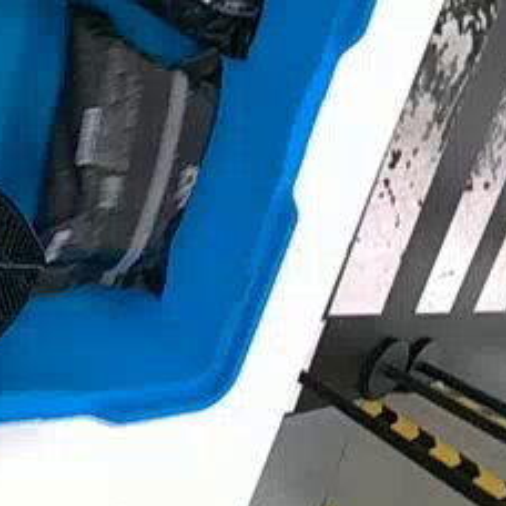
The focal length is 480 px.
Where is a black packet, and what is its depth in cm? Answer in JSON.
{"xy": [134, 125], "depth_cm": 21.7}
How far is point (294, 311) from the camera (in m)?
0.408
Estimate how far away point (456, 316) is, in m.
2.660
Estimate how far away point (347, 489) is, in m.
2.373
